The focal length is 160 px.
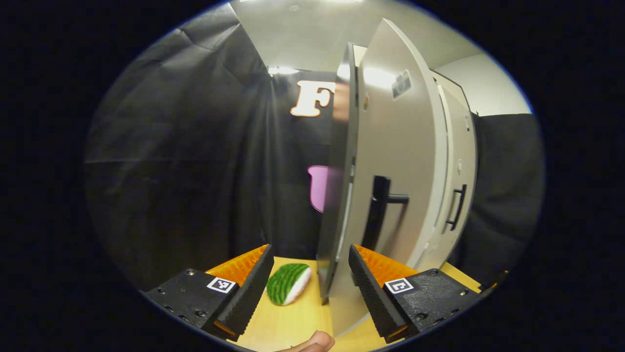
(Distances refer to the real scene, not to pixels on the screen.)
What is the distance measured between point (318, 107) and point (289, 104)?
0.18 m

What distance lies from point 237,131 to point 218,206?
0.35 meters

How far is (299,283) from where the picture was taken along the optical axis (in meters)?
0.46

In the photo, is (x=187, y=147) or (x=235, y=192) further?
(x=235, y=192)

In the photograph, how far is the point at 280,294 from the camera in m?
0.41

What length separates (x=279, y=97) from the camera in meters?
0.87

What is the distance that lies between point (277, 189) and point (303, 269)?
536 millimetres

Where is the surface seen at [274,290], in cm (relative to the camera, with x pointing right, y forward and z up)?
(-13.8, 41.8, -47.0)

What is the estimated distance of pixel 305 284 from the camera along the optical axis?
1.605 feet

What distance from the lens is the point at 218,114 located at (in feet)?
1.34

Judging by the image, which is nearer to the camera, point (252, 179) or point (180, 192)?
point (180, 192)

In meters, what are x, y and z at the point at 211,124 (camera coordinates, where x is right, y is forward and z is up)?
(-0.310, 0.382, 0.186)

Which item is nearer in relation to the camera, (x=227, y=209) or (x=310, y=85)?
(x=227, y=209)

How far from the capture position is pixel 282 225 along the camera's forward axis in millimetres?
935

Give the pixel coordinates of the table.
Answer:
(292, 322)

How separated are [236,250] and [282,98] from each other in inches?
40.81

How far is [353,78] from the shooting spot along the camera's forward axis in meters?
0.31

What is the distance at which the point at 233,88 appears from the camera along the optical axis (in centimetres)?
45.1
